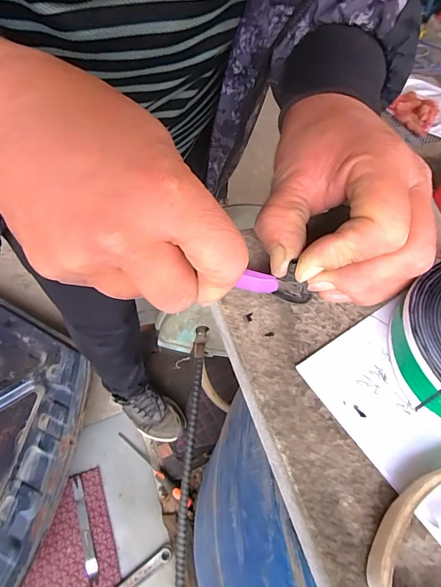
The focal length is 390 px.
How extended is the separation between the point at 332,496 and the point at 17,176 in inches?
7.33

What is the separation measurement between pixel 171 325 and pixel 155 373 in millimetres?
206

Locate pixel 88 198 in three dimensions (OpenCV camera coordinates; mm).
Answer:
(-52, -38, 150)

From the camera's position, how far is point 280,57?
0.277 metres

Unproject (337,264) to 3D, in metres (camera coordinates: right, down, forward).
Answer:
(0.057, -0.015, 0.191)

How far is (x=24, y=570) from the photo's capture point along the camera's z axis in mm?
814

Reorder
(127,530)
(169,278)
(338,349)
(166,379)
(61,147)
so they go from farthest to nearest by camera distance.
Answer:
1. (166,379)
2. (127,530)
3. (338,349)
4. (169,278)
5. (61,147)

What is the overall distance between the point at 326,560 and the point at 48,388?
1.048m

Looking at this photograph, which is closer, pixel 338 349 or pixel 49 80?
pixel 49 80

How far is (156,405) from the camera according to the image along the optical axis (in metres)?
1.058

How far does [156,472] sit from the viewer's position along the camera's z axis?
3.376ft

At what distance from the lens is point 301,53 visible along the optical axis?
0.861 feet

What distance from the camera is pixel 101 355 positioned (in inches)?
31.48

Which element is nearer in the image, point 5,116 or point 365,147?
point 5,116

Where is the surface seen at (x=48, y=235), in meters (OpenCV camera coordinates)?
(-0.072, -0.024, 0.160)

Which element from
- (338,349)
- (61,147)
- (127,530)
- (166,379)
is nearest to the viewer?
(61,147)

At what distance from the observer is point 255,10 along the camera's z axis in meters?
0.225

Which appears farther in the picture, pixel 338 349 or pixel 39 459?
pixel 39 459

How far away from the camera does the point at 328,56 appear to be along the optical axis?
0.848 feet

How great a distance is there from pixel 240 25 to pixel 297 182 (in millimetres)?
116

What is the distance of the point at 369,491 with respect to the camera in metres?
0.168

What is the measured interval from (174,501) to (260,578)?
2.635ft

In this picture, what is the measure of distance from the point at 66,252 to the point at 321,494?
0.147 m
